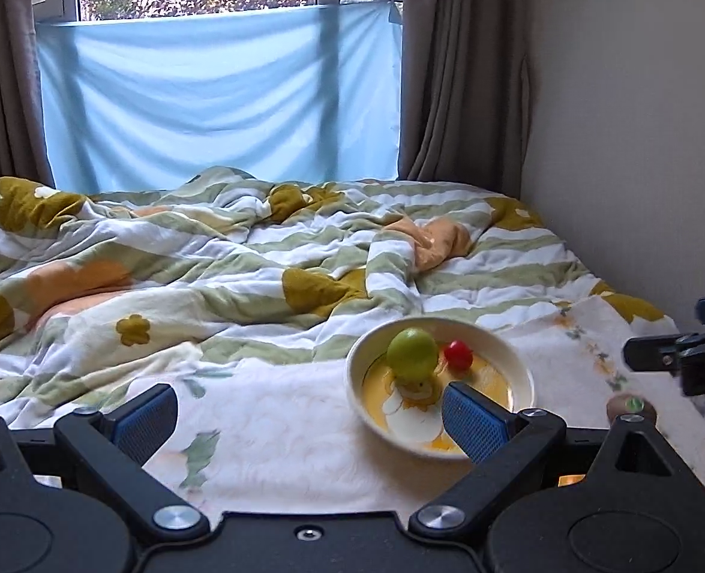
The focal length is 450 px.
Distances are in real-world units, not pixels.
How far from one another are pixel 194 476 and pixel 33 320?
648 mm

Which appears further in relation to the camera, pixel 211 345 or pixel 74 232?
pixel 74 232

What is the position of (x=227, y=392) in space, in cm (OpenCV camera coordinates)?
(-12.4, 10.7, 43.0)

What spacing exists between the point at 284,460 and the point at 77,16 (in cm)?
151.2

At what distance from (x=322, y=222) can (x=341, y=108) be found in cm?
57.9

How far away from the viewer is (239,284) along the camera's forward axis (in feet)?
2.719

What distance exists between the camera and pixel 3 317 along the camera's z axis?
27.63 inches

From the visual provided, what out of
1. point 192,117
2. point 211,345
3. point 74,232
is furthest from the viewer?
point 192,117

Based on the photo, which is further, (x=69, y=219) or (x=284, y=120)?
(x=284, y=120)

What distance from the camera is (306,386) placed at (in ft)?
1.463

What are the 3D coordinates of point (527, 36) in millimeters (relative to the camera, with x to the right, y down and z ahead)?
(597, -818, 1232)

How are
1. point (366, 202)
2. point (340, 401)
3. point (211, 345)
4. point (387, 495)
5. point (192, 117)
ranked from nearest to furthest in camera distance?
point (387, 495) < point (340, 401) < point (211, 345) < point (366, 202) < point (192, 117)

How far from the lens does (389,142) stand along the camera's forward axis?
160.0 cm

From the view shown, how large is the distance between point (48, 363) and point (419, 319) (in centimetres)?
62.5

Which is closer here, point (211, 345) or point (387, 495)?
point (387, 495)

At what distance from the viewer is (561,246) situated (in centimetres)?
104.9

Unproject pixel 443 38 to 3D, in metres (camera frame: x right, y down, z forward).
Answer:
(0.305, -0.781, 1.241)

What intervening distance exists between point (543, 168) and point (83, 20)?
5.252ft

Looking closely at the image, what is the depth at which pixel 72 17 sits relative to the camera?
1.058 meters

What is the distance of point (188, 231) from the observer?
0.953 metres

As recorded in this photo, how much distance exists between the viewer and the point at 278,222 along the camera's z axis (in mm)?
1163

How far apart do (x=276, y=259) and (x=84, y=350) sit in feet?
1.543

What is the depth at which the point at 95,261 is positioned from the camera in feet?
2.633
